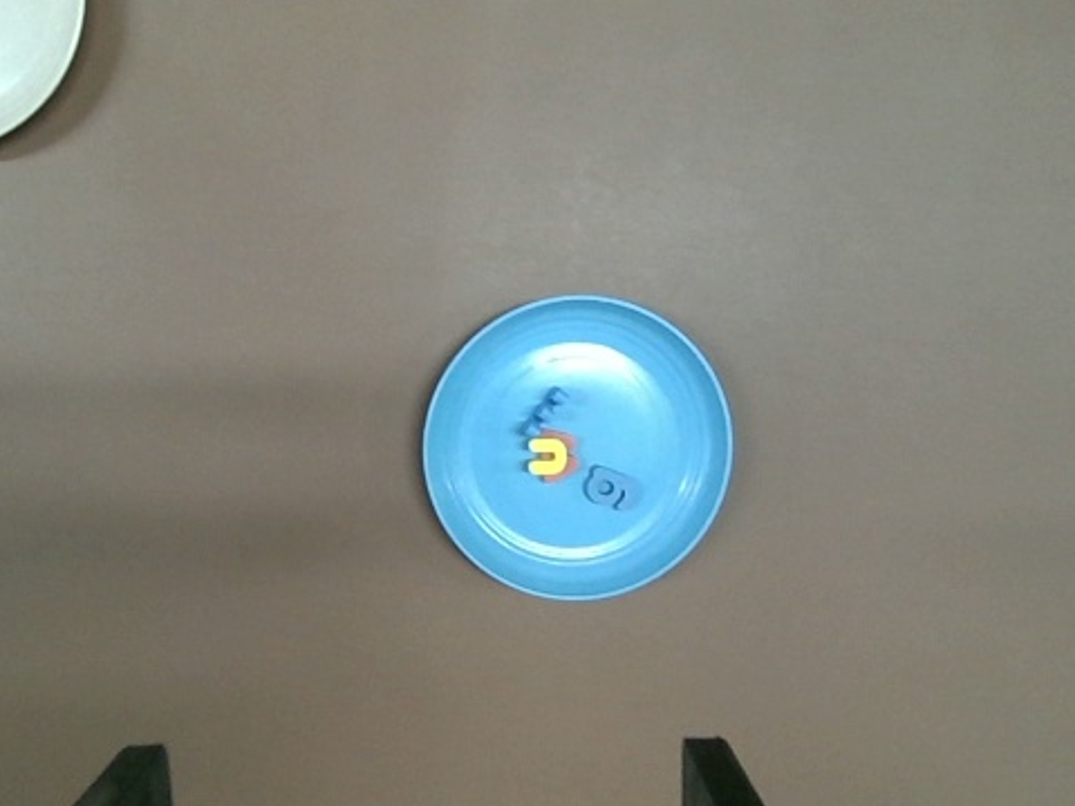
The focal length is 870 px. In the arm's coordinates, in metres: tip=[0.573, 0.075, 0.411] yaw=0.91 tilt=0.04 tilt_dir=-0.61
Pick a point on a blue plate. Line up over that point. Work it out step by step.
Blue plate: at (578, 417)
Where the gripper would land: (462, 435)
Error right in the picture ≈ 0.076 m
Error up in the picture ≈ 0.011 m
Picture right, in the arm's axes = (cos(yaw), sin(yaw)) = (cos(0.91), sin(0.91)) = (0.614, 0.790)
Picture up, in the arm's axes = (-sin(yaw), cos(yaw)) = (-0.790, 0.614)
Move = error right · picture right + error up · picture up = 0.076 · (0.614, 0.790) + 0.011 · (-0.790, 0.614) = (0.038, 0.067) m
New position = tip + move = (0.573, 0.075) + (0.038, 0.067) = (0.611, 0.142) m
Length of the move = √(0.038² + 0.067²) = 0.077 m
Lined up already (within 0.02 m)? 0.077 ≥ 0.02, so no
